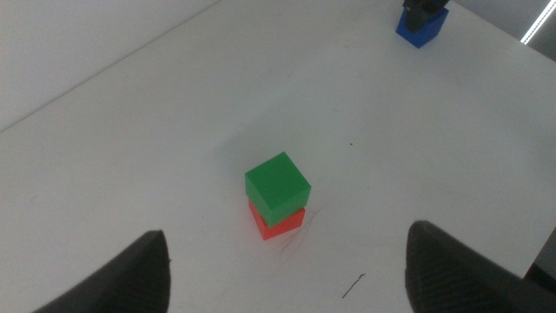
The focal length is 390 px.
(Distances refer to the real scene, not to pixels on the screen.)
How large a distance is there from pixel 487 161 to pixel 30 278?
601 mm

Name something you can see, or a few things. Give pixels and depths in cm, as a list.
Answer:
- red cube [280, 226]: 46.2 cm
- blue cube [422, 25]: 61.3 cm
- green cube [277, 182]: 40.8 cm

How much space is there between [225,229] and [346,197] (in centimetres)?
16.2

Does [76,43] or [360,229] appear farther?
[76,43]

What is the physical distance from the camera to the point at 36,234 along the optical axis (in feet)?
1.607

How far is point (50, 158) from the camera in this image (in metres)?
0.543

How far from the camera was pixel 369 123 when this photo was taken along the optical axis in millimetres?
579

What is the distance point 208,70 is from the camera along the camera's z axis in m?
0.633

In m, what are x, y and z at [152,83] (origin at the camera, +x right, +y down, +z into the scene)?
(-0.194, -0.113, 0.612)

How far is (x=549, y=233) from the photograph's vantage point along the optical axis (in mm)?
498

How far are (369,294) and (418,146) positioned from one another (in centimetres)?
22.1

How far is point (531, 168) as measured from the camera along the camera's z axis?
0.542 metres

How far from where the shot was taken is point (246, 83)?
62.3cm

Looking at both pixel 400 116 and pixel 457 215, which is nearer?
pixel 457 215

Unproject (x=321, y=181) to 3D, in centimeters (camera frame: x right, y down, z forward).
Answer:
(5.8, 3.3, 53.0)

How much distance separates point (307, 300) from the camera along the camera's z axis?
17.79 inches

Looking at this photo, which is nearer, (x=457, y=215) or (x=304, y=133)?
(x=457, y=215)

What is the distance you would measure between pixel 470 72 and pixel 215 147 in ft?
1.376
